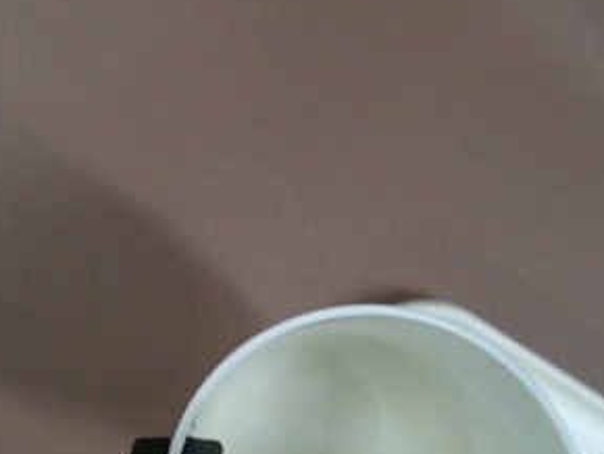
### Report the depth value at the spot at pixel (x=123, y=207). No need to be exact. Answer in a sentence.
The camera is separated from the spot at pixel (x=123, y=207) by 27 cm.

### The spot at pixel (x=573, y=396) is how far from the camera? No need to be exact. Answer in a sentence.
The camera sees the spot at pixel (x=573, y=396) at a depth of 30 cm.

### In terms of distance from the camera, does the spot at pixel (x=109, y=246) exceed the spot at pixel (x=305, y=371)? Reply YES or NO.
YES

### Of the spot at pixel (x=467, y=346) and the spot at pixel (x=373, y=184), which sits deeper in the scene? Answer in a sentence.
Between the spot at pixel (x=467, y=346) and the spot at pixel (x=373, y=184), the object deeper in the scene is the spot at pixel (x=373, y=184).

